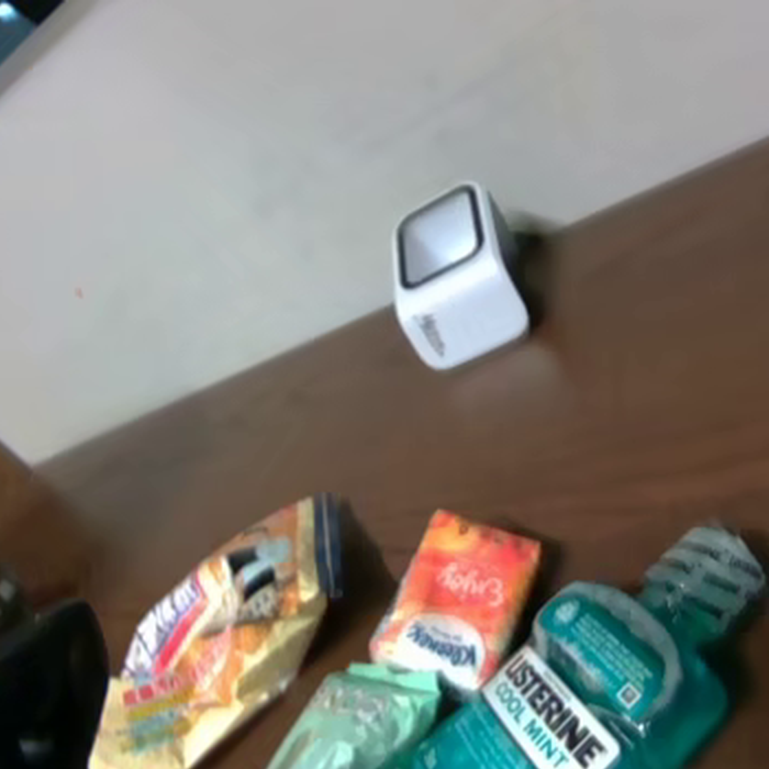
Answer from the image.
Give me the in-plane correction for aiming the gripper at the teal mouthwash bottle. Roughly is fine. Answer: 5cm right and 11cm down
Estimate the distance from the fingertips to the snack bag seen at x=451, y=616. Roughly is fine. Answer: 20cm
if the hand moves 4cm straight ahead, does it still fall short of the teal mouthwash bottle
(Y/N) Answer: Y
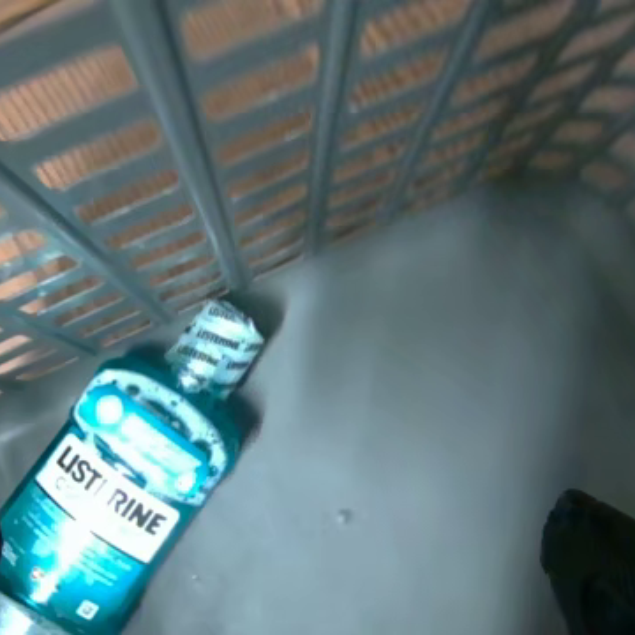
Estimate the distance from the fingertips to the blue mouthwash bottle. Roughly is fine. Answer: 16cm
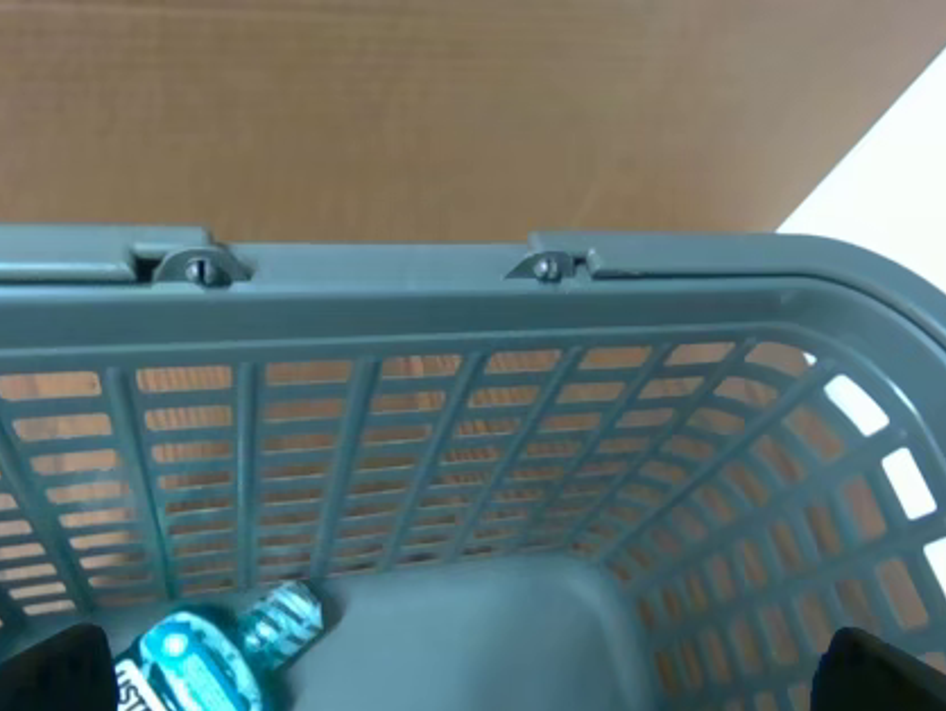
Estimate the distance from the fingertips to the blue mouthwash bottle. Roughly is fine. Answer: 28cm
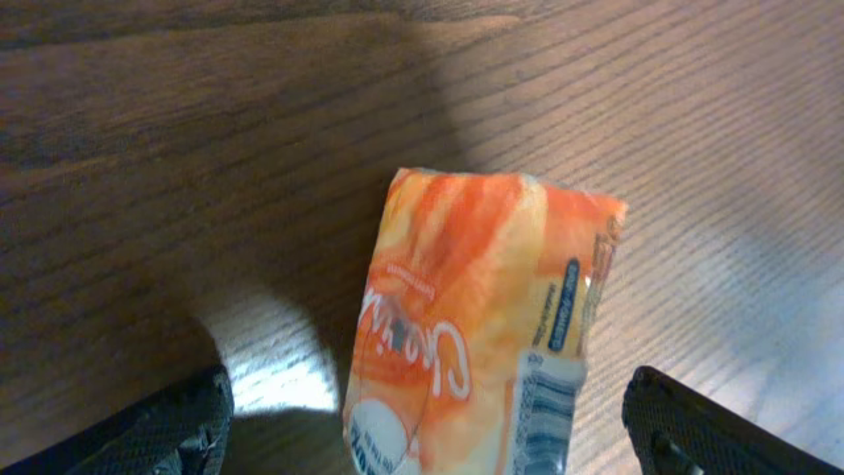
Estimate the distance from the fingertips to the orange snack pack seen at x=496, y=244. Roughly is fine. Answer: 5cm
